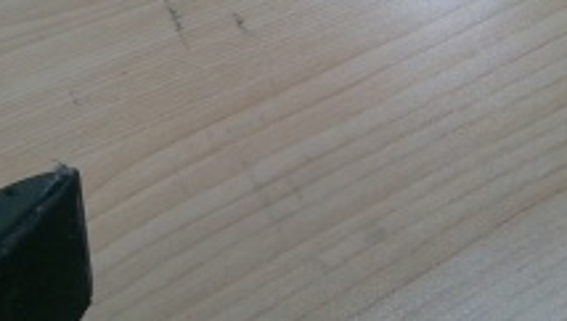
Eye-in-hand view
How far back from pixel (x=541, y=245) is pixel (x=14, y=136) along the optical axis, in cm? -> 5.8 centimetres
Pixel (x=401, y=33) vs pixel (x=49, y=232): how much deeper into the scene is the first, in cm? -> 11.0 centimetres
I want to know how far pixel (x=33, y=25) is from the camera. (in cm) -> 23.4 centimetres
